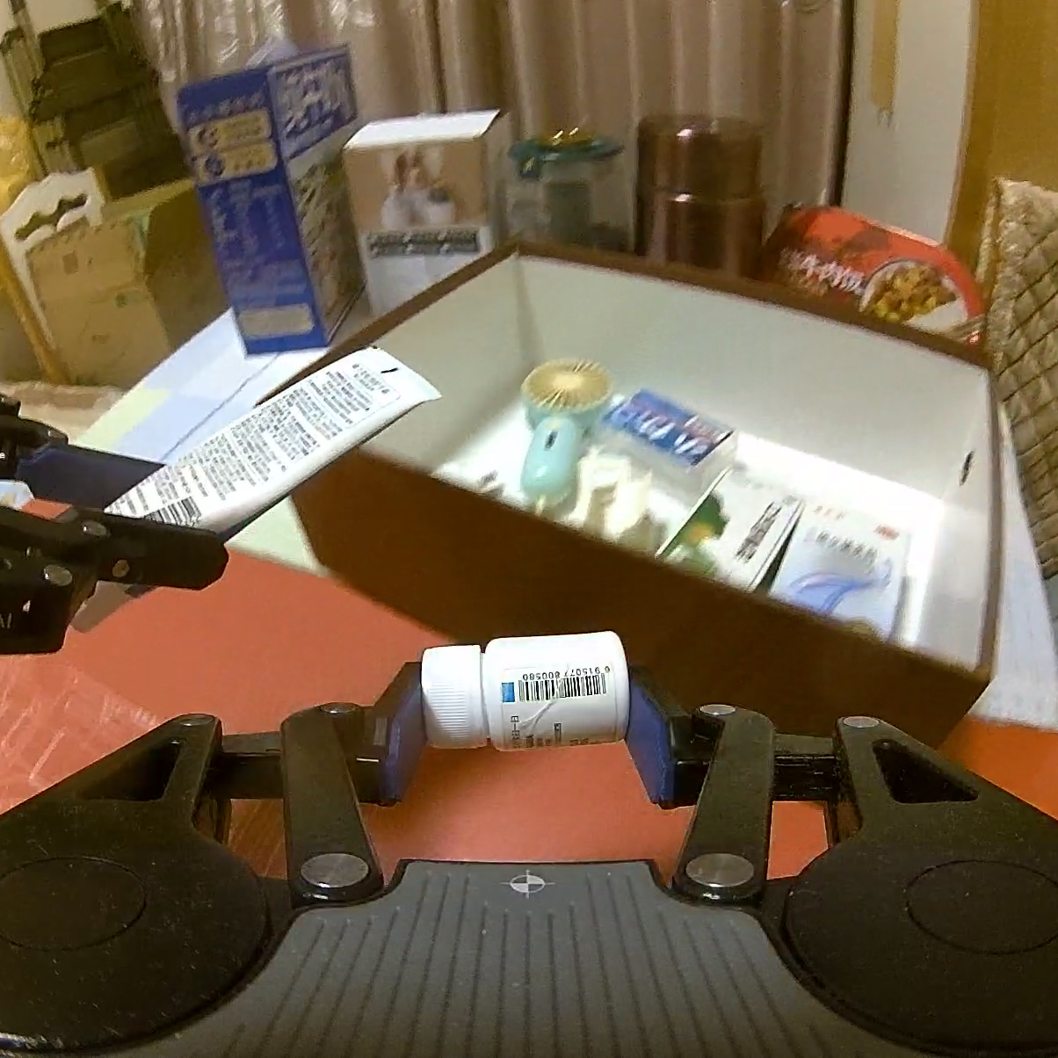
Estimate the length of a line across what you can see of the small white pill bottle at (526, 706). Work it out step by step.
True span ≈ 2.3 cm
Endpoints: (522, 637), (529, 748)
Span in pixels = √((529 − 522)² + (748 − 637)²) = 111 px
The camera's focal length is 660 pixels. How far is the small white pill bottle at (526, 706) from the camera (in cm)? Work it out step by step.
Distance from the camera = focal length × true span ÷ span in pixels = 660 × 2.3 ÷ 111 = 13.7 cm
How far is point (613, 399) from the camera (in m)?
0.49
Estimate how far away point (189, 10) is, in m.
1.22
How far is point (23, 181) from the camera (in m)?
1.04
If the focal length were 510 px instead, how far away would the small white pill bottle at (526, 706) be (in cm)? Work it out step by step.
Distance from the camera = focal length × true span ÷ span in pixels = 510 × 2.3 ÷ 111 = 10.6 cm
